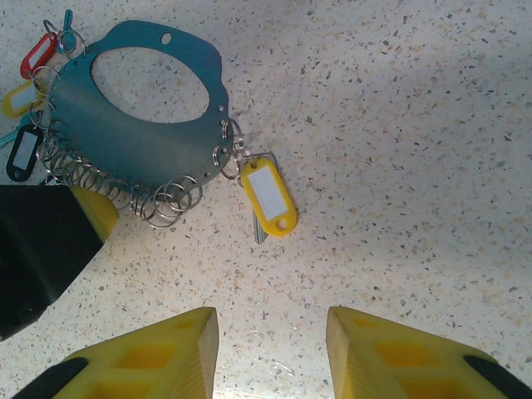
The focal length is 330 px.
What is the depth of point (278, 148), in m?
0.194
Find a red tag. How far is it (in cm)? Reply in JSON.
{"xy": [37, 54], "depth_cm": 27.5}
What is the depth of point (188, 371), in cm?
6.4
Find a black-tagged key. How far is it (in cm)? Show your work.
Position in the image: (23, 150)
Edge pixels: (11, 148), (36, 157)
Size in pixels = √((36 - 11)² + (157 - 148)²) = 27 px
True size ≈ 2.3 cm
Depth = focal length · true size / size in pixels = 330 · 2.3 / 27 = 28.1 cm
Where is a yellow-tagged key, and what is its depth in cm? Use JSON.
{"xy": [268, 197], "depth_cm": 19.2}
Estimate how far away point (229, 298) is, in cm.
19.4
